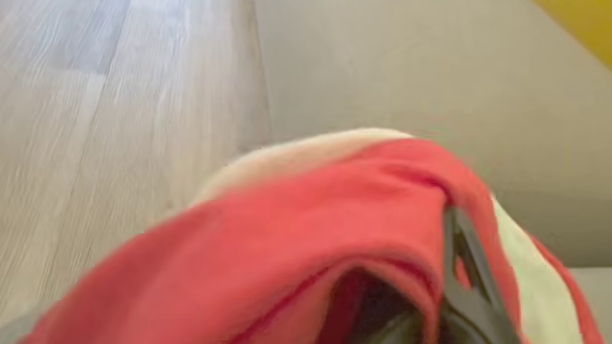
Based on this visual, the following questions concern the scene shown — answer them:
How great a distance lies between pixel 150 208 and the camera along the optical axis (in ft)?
2.680

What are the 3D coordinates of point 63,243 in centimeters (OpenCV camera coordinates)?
(-29.7, 8.8, 74.4)

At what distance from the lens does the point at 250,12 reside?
1.427 meters

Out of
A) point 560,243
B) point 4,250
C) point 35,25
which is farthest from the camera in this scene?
point 35,25

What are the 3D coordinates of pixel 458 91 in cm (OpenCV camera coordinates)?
(16.7, -8.8, 54.9)

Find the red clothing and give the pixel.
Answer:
[209,319]

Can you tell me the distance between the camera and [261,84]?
3.781ft

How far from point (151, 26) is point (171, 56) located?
0.432ft

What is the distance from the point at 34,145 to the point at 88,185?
0.115 metres

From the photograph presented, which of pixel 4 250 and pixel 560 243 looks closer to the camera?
pixel 560 243

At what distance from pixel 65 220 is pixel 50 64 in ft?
1.297

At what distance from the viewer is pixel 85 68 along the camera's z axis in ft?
3.460

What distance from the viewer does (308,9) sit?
2.479ft

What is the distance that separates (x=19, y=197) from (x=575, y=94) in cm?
75.3

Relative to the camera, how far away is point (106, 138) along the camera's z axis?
0.917 metres

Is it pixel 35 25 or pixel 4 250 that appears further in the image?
pixel 35 25

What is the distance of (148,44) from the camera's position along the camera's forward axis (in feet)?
3.833

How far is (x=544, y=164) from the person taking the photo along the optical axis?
1.613ft
